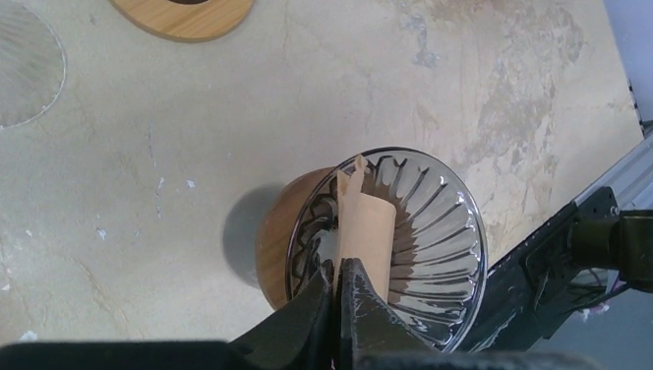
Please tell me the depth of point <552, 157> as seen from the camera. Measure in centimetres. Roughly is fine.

About 52 centimetres.

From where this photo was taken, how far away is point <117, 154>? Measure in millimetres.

Estimated at 329 millimetres.

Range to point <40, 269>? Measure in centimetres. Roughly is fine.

Roughly 31 centimetres.

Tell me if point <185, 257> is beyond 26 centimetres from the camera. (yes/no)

yes

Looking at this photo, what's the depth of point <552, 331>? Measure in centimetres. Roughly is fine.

Roughly 50 centimetres from the viewpoint.

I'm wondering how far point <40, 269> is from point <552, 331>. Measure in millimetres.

Around 530 millimetres.

